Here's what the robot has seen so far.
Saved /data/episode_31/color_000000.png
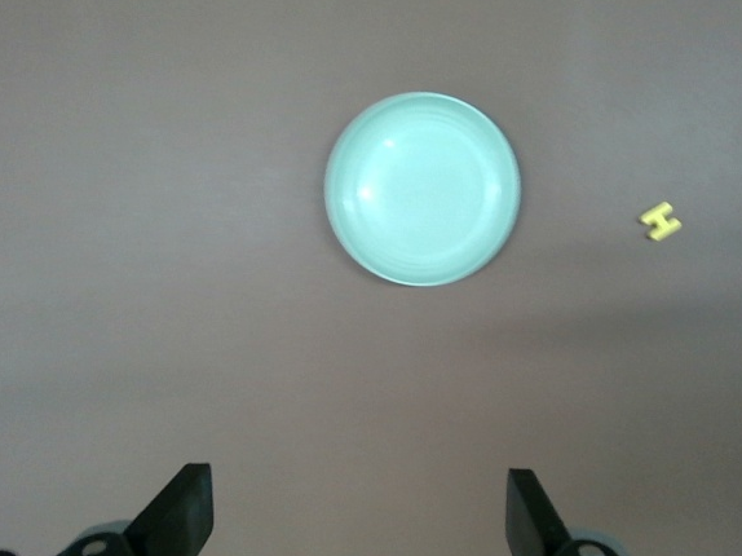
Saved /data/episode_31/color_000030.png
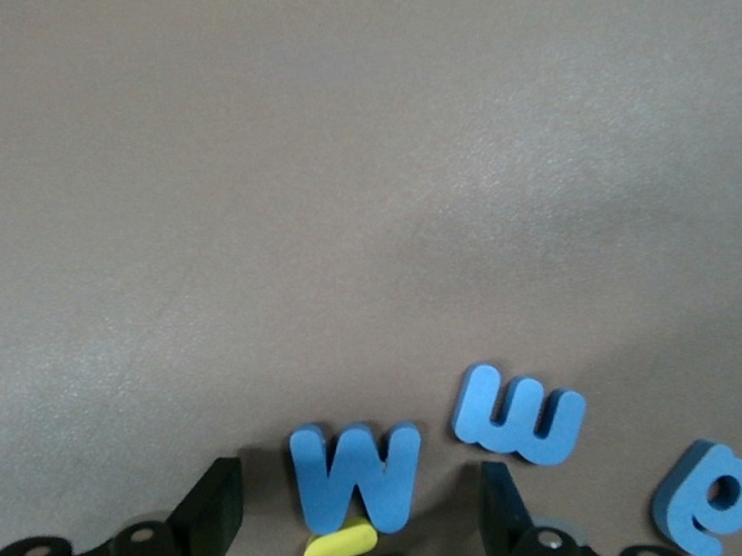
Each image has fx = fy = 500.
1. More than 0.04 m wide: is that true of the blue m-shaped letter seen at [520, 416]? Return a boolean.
false
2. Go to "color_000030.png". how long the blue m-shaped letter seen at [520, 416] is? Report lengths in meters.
0.038 m
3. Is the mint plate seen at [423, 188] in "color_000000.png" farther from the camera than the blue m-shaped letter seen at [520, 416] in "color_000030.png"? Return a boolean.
true
